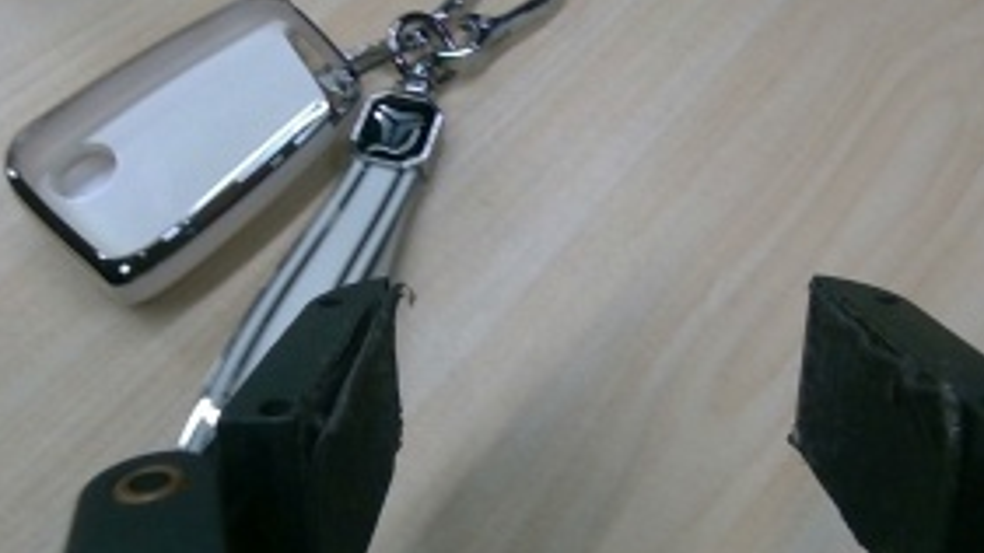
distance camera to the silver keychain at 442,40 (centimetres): 17.3
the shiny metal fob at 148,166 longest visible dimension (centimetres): 6.5
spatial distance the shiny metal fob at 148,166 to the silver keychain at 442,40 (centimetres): 6.8
